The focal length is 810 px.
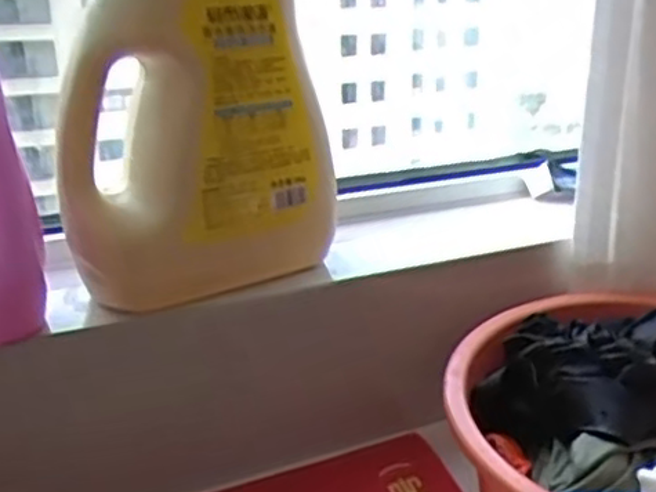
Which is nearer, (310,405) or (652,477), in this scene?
(652,477)

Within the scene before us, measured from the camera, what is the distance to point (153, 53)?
0.612m

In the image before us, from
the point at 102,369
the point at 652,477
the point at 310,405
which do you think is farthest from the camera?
the point at 310,405

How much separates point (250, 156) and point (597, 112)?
334 millimetres

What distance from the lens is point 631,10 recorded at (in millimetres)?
721

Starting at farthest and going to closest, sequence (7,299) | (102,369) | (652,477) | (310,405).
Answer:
(310,405) > (102,369) > (7,299) > (652,477)

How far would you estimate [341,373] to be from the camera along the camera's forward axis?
0.839 meters

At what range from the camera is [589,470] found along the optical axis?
0.576 m

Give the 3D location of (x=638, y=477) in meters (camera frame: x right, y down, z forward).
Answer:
(0.228, 0.171, 0.583)

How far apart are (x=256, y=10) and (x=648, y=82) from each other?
0.369 m

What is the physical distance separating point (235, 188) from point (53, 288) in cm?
21.6

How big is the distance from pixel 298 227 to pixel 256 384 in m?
0.168

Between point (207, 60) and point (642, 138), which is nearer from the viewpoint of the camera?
point (207, 60)

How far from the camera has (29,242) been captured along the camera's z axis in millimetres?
618

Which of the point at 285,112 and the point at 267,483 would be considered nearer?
the point at 285,112

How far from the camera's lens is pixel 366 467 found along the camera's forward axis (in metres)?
0.778

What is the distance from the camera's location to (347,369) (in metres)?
0.837

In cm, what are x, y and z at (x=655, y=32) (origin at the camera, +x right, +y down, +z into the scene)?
(30.4, -19.9, 71.7)

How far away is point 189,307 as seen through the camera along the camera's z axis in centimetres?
70.9

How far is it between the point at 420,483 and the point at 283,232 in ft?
0.844

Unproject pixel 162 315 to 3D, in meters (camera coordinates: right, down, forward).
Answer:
(-0.133, 0.056, 0.700)

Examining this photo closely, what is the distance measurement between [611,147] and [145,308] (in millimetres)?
453

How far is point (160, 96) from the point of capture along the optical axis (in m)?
0.615
